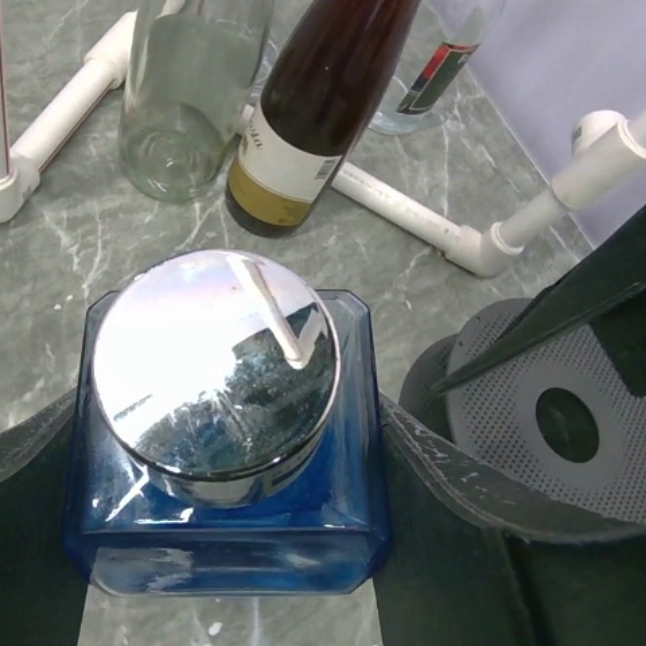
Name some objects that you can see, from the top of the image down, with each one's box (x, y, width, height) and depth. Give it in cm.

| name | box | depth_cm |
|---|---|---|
| brown wine bottle | [226, 0, 194, 237] | 34.1 |
| clear glass bottle | [370, 0, 136, 135] | 47.9 |
| clear glass bottle | [118, 0, 154, 202] | 36.2 |
| clear glass bottle | [65, 252, 325, 344] | 9.0 |

